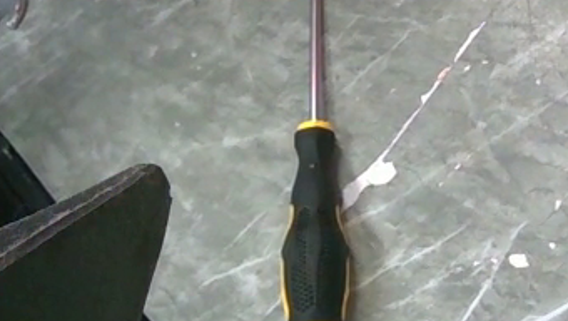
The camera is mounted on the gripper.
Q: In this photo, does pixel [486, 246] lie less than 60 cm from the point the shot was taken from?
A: Yes.
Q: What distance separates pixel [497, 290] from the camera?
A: ~29.4 cm.
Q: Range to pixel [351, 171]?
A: ~35.2 cm.
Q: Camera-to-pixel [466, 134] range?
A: ~32.5 cm.
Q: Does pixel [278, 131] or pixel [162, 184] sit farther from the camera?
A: Pixel [278, 131].
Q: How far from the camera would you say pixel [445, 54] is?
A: ~34.6 cm.
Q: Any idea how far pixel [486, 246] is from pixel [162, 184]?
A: ~18.6 cm.
